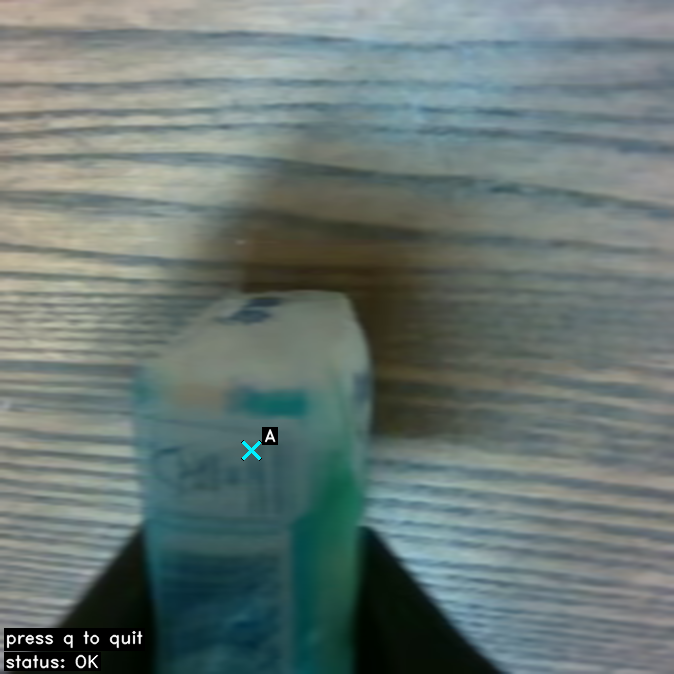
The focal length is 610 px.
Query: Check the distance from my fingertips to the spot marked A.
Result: It's 36 mm.
